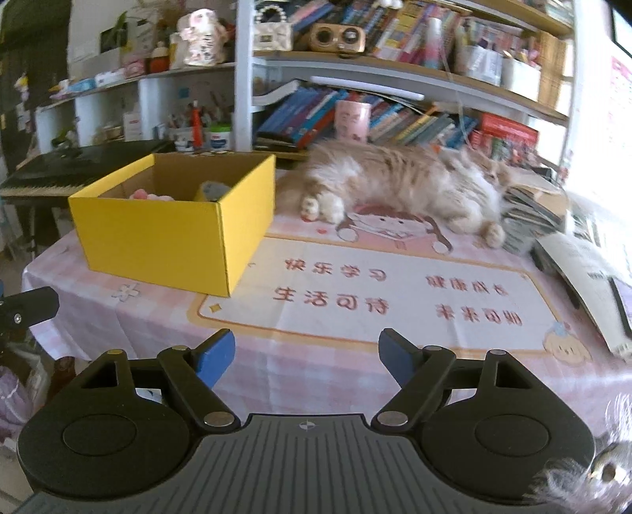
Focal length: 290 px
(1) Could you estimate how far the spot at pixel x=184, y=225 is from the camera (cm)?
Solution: 28.4cm
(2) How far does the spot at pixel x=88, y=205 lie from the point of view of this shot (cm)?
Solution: 29.1cm
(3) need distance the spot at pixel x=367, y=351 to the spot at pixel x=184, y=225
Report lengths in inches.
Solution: 8.8in
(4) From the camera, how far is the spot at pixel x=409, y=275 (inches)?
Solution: 15.5in
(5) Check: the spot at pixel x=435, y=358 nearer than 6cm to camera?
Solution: no
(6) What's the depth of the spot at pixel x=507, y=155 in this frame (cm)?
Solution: 63.9cm
